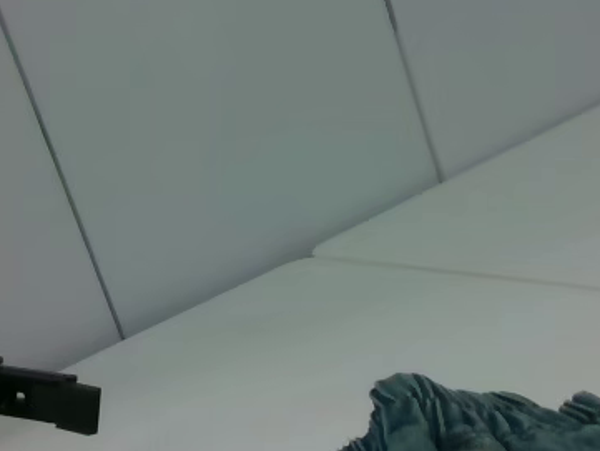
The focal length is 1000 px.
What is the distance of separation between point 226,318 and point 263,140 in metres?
0.192

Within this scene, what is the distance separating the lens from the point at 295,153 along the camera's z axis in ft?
3.280

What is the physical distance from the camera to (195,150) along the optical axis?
946mm

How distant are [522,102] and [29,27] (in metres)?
0.557

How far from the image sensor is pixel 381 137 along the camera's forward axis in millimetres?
1049

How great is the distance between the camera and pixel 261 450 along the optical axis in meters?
0.605

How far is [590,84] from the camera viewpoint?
1173 mm

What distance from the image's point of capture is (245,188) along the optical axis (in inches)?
38.44

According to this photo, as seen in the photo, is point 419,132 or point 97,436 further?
point 419,132

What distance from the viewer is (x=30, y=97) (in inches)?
34.08

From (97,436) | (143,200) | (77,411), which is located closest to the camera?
(77,411)

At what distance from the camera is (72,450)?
70.3 cm

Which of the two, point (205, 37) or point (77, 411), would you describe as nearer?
point (77, 411)

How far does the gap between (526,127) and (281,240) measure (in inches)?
12.87

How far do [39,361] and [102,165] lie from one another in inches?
7.20

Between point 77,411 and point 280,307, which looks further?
point 280,307

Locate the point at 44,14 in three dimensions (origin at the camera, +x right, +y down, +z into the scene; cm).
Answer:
(-22.3, -18.4, 86.2)

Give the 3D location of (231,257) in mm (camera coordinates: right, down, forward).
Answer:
(-66, 31, 977)

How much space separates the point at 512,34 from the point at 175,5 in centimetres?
39.9

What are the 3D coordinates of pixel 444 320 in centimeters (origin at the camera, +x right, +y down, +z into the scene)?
(10.0, 6.5, 71.1)

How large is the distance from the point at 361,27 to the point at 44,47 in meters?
0.331

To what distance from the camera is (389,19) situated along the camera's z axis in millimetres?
1039

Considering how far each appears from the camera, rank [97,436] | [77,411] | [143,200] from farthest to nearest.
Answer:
[143,200] > [97,436] > [77,411]
